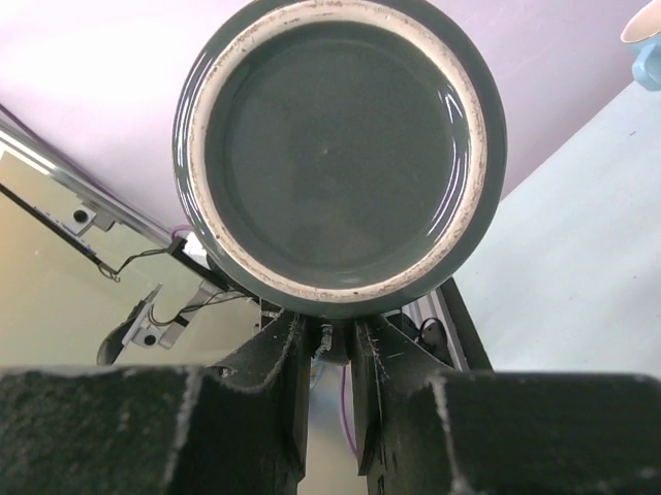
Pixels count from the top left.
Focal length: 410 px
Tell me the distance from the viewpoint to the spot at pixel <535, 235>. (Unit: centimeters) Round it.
59 centimeters, roughly.
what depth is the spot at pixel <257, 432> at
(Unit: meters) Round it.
0.05 meters.
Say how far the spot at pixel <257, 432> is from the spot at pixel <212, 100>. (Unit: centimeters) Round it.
~8 centimeters
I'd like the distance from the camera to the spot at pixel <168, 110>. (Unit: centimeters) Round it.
Around 69 centimeters.
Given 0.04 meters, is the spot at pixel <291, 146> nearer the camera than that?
no
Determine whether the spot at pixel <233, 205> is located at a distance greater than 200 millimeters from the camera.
no
